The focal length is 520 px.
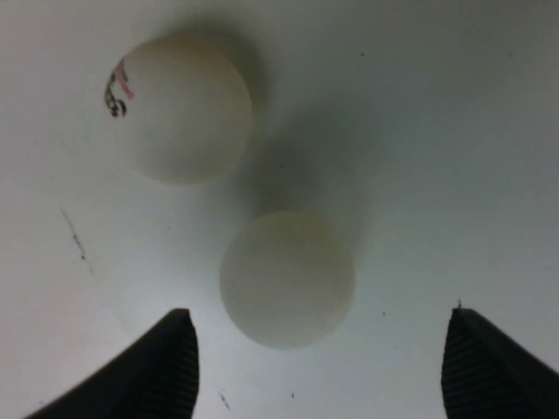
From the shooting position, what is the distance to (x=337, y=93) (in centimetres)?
16.8

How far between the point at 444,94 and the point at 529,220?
0.050m

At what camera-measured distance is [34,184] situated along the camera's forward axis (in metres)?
0.174

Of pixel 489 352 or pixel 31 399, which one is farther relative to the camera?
pixel 31 399

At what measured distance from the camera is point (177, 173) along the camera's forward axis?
0.466ft

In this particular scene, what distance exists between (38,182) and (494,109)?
0.487 ft

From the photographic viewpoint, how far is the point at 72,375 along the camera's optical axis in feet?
0.588

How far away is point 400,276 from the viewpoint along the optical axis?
6.82 inches

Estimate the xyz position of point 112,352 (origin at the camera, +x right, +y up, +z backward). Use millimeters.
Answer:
(-55, -48, -178)

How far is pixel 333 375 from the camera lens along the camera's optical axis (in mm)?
177

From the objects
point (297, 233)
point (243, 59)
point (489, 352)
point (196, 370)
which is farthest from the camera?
point (243, 59)

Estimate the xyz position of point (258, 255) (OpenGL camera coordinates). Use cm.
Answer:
(-0.6, -1.3, -14.9)

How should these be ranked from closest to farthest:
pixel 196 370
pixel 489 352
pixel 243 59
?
pixel 489 352, pixel 196 370, pixel 243 59

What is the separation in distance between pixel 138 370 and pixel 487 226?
0.411 feet

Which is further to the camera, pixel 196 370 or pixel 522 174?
pixel 522 174

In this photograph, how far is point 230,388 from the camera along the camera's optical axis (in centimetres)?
17.8

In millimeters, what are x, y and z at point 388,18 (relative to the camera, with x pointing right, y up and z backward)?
(34, 60, -166)

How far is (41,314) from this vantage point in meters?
0.178

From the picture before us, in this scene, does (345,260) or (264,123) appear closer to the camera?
(345,260)

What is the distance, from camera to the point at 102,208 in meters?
0.174

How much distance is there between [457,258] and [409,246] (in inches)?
0.65

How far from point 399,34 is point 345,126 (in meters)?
0.034

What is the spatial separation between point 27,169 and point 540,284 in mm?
172
